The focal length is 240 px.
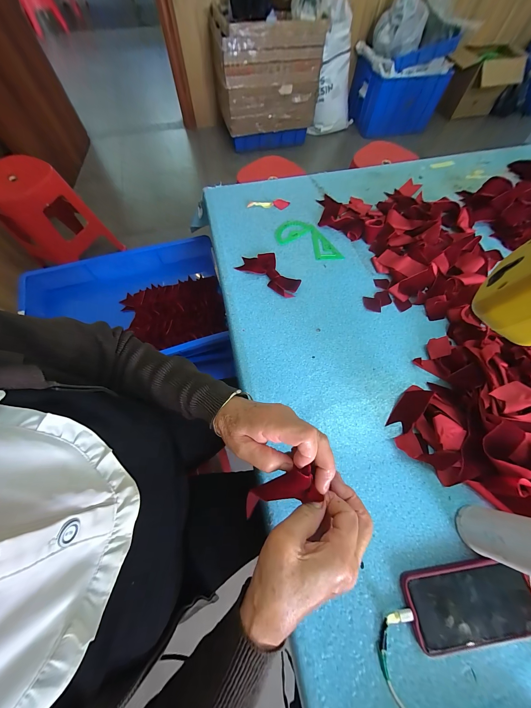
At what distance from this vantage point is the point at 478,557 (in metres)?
0.323

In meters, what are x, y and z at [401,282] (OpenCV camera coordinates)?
(0.289, -0.152, 0.501)

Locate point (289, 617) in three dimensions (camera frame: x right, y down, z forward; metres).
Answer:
(0.018, 0.200, 0.179)

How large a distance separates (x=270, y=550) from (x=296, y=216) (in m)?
0.655

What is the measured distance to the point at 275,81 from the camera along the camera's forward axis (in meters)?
1.593

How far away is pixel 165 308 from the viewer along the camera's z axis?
0.723 meters

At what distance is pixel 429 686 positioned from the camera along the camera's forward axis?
27.9 cm

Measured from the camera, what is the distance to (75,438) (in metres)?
0.196

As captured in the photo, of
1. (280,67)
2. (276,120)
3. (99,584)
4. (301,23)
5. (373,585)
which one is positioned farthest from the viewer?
(276,120)

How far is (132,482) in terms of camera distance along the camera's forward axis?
0.217m

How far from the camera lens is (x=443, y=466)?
1.168 ft

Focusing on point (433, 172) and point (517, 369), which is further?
point (433, 172)

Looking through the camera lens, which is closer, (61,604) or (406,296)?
(61,604)

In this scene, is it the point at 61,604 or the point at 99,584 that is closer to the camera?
the point at 61,604

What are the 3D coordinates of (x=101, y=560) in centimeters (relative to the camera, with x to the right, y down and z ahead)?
(-12.5, 15.7, 17.9)

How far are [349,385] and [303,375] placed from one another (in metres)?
0.084

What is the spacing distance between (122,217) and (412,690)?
2.293 m

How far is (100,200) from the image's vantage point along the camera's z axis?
1.671 metres

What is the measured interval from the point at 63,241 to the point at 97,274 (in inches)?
32.22

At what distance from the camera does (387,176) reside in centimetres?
63.4

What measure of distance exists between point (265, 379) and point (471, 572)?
0.380m

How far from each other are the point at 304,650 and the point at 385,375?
0.394 m

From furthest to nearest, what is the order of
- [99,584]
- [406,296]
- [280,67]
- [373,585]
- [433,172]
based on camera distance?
[280,67]
[433,172]
[406,296]
[373,585]
[99,584]
